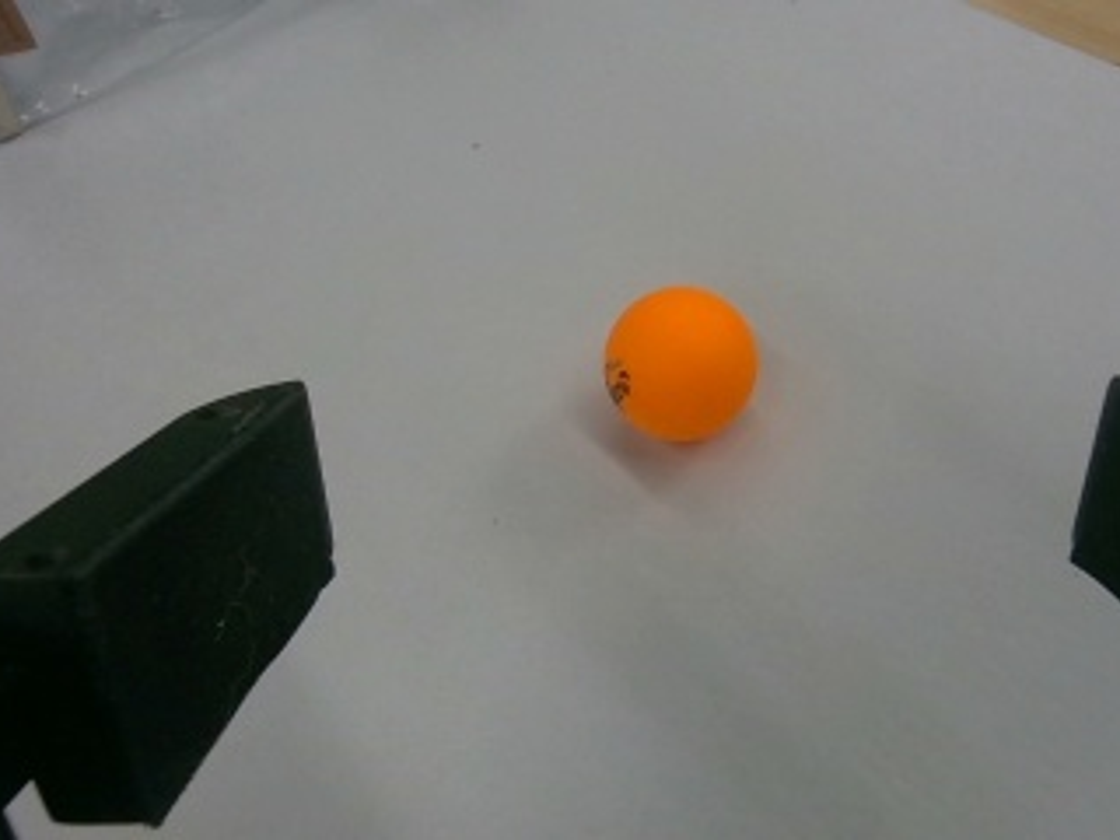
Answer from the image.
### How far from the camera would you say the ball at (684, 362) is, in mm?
Around 187 millimeters

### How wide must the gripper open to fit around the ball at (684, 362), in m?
Around 0.039 meters

